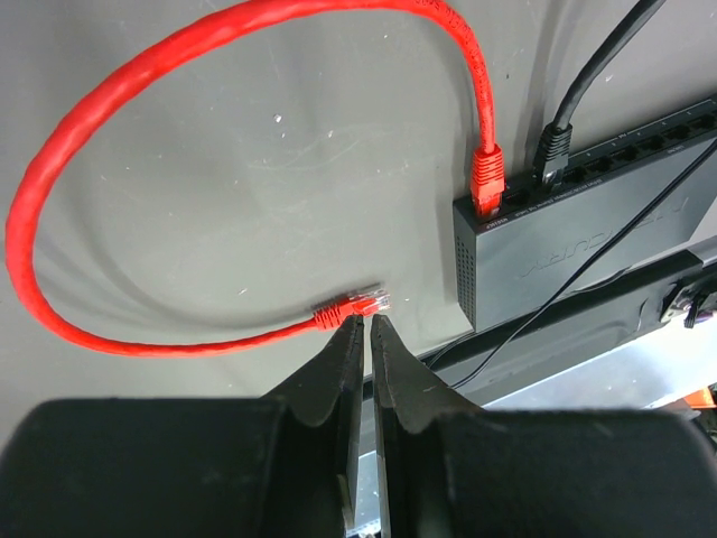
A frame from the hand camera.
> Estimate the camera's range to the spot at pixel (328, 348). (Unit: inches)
Looks like 4.4 in.
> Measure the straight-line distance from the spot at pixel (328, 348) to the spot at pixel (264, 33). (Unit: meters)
Approximately 0.098 m.
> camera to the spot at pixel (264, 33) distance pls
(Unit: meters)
Depth: 0.135 m.
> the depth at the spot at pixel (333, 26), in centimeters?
Around 14.0 cm.
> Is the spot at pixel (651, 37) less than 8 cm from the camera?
nope
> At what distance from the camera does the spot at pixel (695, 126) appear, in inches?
Roughly 8.8 in.
